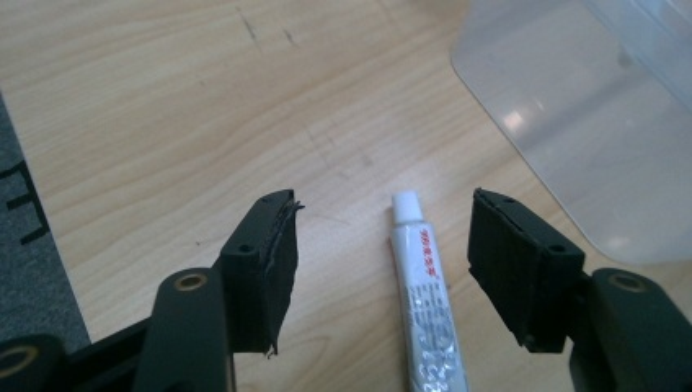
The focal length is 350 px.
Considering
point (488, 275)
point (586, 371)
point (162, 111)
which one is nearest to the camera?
point (586, 371)

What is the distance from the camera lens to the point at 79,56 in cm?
21.6

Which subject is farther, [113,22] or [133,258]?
[113,22]

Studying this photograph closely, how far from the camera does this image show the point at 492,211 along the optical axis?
0.290 feet

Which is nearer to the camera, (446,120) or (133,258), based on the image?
(133,258)

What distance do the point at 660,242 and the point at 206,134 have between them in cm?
23.8

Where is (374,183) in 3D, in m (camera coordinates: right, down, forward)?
(0.017, -0.006, 0.197)

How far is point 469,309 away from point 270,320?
0.14 metres

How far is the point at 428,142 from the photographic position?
0.21m

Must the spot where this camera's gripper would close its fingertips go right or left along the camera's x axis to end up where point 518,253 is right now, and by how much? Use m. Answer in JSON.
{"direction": "right", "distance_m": 0.028}

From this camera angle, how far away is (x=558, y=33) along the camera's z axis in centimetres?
15.0

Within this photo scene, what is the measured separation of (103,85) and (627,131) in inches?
10.74

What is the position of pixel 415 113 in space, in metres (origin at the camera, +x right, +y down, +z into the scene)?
(0.043, -0.049, 0.212)

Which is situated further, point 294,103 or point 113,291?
point 294,103

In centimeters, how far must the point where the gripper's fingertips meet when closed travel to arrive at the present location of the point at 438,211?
9.1

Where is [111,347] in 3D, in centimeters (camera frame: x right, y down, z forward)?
(-4.1, 2.7, 6.1)

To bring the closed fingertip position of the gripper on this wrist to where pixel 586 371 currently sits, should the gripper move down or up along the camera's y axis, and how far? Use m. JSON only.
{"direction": "down", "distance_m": 0.026}

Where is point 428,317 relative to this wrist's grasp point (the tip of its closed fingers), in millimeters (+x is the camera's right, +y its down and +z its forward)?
(27, 48, 46)

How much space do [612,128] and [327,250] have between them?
142 millimetres

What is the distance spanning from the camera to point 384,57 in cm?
22.4

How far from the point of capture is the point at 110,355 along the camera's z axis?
61 mm

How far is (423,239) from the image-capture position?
0.17m

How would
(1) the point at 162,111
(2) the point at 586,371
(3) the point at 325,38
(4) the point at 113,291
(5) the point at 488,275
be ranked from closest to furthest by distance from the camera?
(2) the point at 586,371
(5) the point at 488,275
(4) the point at 113,291
(1) the point at 162,111
(3) the point at 325,38

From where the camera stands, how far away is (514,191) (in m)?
0.20

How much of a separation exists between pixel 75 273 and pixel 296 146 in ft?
0.42

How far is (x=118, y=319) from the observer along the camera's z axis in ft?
0.56

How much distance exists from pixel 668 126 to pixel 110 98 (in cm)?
27.3
